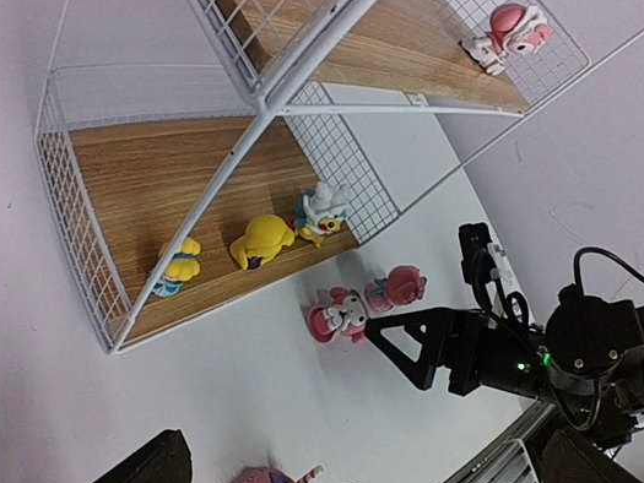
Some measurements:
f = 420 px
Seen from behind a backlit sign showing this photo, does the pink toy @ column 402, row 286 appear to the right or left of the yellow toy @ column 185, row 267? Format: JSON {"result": "left"}
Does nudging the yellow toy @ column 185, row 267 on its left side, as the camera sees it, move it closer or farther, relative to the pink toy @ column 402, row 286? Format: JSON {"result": "closer"}
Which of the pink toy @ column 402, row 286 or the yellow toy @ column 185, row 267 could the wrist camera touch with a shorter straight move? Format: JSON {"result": "the yellow toy"}
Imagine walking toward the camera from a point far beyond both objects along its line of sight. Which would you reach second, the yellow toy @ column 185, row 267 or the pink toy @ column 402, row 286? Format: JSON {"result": "the yellow toy"}
